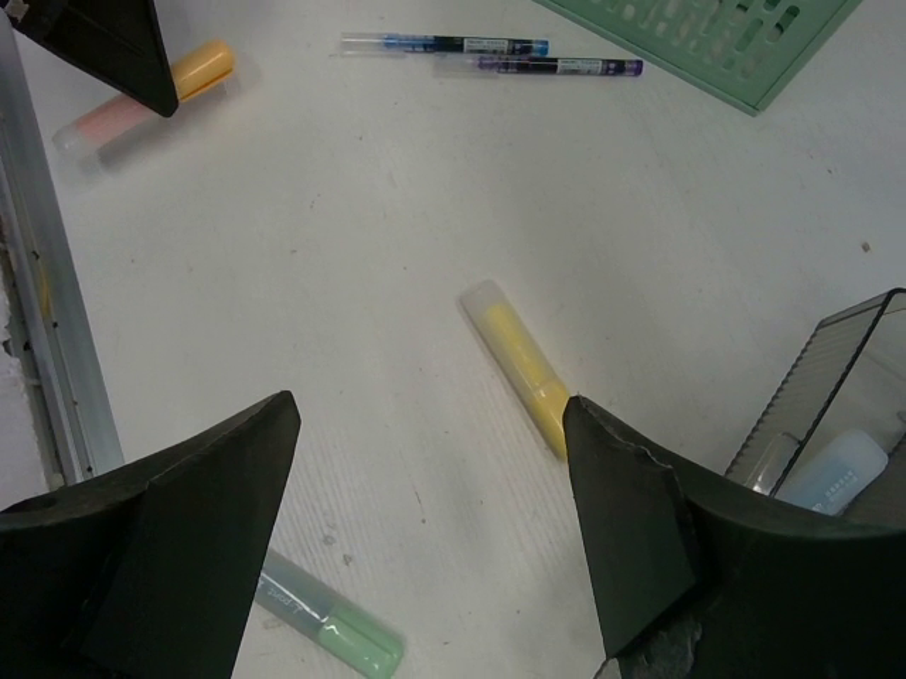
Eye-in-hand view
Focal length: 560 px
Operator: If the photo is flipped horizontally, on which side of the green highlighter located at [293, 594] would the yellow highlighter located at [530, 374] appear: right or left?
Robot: left
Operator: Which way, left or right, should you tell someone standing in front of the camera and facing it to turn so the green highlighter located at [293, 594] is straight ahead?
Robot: right
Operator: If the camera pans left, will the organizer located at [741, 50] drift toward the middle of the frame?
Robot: no
